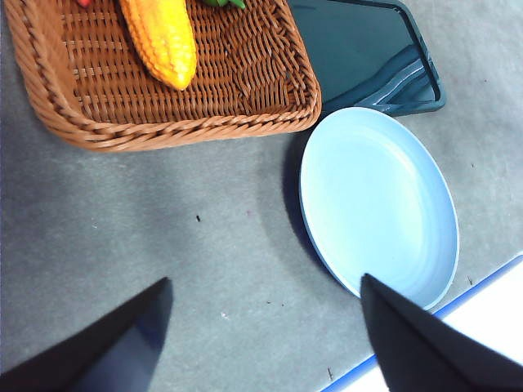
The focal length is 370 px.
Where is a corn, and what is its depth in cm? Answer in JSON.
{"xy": [158, 24], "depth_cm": 25.3}
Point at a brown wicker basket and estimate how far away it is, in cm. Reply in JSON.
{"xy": [255, 87], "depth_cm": 31.5}
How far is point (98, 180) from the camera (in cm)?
25.4
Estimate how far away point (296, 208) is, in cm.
33.0
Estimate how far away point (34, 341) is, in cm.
21.0
